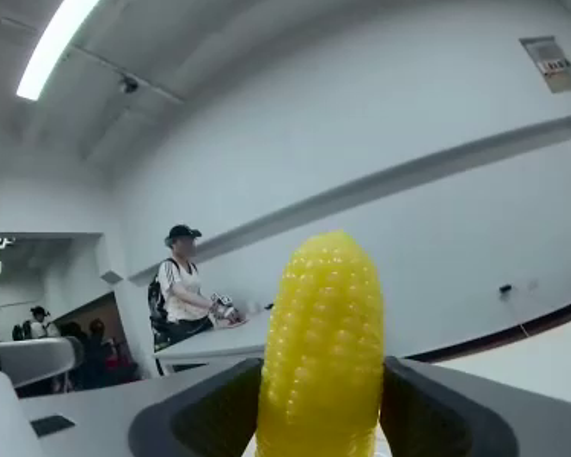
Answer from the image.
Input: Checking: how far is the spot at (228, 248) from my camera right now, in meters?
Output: Roughly 2.205 meters from the viewpoint.
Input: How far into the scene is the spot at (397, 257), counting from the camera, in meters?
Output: The spot at (397, 257) sits about 1.545 meters away.
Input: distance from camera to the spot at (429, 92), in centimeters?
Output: Approximately 136.5 centimeters.
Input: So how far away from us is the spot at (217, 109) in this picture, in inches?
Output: Somewhere near 85.3 inches.
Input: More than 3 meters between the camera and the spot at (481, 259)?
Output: no
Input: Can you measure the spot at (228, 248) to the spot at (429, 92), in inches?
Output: Straight line: 84.6 inches.
